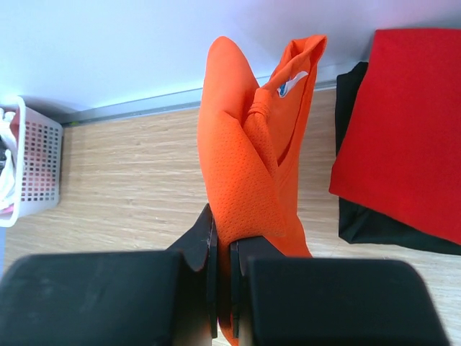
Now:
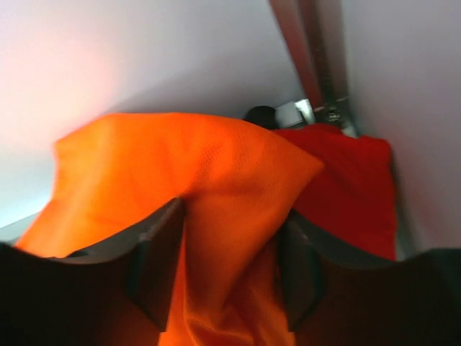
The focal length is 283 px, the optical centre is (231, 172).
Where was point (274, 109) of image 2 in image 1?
out of view
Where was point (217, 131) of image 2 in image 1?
out of view
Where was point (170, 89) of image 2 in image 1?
out of view
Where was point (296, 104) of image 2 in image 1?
out of view
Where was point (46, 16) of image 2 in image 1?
out of view
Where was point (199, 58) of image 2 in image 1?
out of view
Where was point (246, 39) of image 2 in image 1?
out of view
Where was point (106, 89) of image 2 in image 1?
out of view
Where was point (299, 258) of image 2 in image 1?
on the gripper
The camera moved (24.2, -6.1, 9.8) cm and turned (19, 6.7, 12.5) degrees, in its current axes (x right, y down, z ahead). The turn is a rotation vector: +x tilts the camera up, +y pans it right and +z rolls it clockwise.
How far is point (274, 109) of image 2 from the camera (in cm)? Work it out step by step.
In image 1: out of view, so can't triangulate
Depth by eye: about 21.8 cm
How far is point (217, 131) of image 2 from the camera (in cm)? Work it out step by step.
In image 1: out of view, so can't triangulate
Depth by eye: about 13.6 cm
